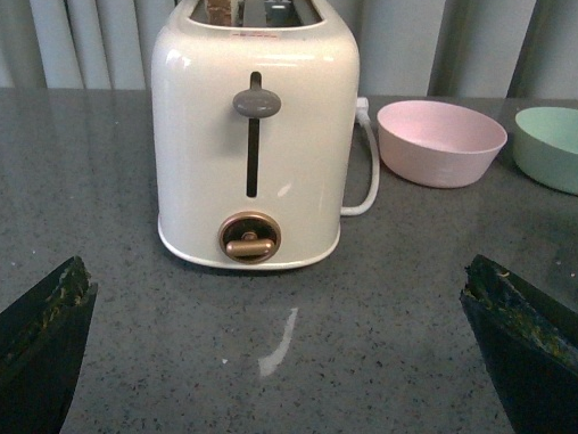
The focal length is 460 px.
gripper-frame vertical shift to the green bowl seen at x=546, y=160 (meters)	down: 0.131
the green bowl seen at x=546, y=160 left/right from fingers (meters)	right: 0.282
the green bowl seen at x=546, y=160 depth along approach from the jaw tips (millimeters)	283
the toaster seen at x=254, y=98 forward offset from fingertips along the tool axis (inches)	5.3
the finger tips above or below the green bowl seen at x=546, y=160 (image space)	below
